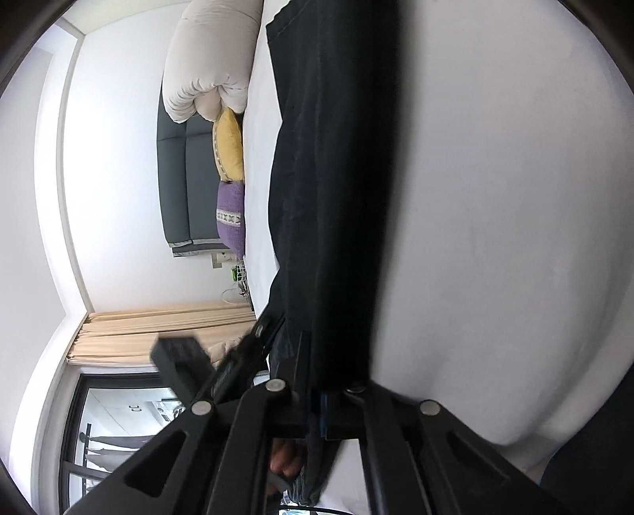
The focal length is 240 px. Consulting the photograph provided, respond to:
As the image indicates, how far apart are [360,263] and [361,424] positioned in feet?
0.20

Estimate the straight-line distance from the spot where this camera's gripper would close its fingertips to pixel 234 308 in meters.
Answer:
2.31

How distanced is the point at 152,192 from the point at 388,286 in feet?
7.38

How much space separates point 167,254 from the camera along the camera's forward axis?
1954mm

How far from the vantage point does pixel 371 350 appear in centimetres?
10.9

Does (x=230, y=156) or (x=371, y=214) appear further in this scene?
(x=230, y=156)

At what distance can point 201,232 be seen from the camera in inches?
75.93

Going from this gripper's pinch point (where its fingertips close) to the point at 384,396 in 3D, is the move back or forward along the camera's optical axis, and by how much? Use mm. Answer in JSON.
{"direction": "back", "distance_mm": 52}

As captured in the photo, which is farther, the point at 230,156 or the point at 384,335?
the point at 230,156

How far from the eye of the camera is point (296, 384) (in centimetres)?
8.8

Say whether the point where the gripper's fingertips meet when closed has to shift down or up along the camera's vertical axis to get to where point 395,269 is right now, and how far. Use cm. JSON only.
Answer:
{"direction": "up", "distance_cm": 3.8}

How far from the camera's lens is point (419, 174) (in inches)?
3.14

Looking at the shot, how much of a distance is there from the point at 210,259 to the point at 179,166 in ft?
2.98

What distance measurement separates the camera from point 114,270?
1.74m

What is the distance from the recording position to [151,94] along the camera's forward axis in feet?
4.24

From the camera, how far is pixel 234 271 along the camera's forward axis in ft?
7.30

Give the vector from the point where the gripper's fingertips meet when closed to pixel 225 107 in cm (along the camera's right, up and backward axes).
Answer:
(-46.7, 86.9, -84.3)

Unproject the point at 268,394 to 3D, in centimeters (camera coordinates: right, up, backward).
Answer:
(-1.7, -4.2, -7.7)

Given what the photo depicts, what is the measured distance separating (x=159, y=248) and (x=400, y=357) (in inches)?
92.31

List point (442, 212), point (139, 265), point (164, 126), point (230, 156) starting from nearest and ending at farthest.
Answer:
1. point (442, 212)
2. point (230, 156)
3. point (164, 126)
4. point (139, 265)

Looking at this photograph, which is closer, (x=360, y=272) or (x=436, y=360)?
(x=436, y=360)

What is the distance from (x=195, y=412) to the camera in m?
0.07

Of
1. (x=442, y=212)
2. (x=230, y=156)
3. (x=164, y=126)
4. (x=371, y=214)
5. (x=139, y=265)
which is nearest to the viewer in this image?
(x=442, y=212)

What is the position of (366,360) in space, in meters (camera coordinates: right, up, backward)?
(0.023, -0.041, -0.109)

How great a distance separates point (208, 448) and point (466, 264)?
99mm

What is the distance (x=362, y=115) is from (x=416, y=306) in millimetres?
76

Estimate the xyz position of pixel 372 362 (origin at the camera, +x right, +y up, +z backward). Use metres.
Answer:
(0.025, -0.041, -0.107)
